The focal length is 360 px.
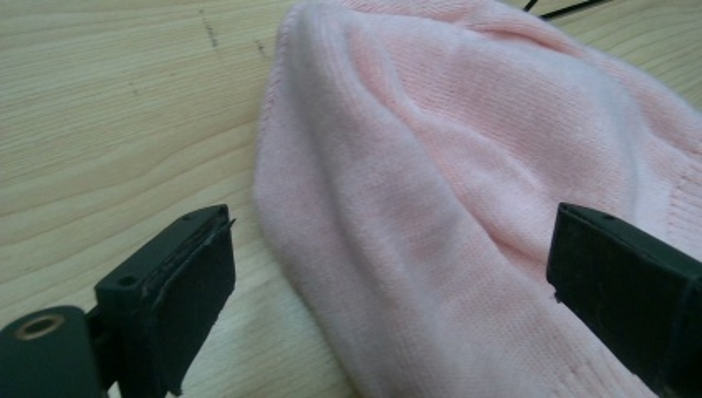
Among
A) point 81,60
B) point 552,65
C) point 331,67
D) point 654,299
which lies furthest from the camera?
point 81,60

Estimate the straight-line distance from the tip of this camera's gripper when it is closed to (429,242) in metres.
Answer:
0.017

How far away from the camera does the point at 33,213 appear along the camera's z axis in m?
0.138

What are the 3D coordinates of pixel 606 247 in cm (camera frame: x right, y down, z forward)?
(5.2, 1.0, 7.2)

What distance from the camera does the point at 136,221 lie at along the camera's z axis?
0.140 meters

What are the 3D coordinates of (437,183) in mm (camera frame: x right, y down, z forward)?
(27, -5, 113)

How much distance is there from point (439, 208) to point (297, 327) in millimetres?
66

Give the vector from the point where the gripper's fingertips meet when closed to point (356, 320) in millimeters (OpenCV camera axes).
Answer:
(-8, 32, 2)

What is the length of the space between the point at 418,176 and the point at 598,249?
0.050 metres

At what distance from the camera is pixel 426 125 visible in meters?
0.134

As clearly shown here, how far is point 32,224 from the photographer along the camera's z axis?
0.136 m

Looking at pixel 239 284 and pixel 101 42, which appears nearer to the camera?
pixel 239 284

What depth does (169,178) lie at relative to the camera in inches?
5.89

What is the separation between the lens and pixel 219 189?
5.89 inches

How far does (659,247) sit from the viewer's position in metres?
0.066

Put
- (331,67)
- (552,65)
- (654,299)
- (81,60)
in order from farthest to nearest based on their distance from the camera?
(81,60), (552,65), (331,67), (654,299)

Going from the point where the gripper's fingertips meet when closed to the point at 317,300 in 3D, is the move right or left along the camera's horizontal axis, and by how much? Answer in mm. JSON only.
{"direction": "left", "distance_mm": 22}

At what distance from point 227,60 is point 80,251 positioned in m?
0.108

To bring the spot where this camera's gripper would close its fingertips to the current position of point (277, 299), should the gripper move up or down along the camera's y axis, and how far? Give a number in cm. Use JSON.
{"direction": "down", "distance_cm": 3.0}

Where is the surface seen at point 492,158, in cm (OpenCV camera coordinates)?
(5.3, -1.5, 13.5)

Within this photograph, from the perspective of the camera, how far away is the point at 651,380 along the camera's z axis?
64mm

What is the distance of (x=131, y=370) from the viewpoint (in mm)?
61

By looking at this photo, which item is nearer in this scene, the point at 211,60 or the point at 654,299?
the point at 654,299

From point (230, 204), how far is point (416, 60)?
94 mm

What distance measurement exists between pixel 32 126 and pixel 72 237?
5.9cm

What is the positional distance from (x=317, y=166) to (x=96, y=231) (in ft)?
0.297

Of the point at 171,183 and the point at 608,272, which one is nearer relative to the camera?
the point at 608,272
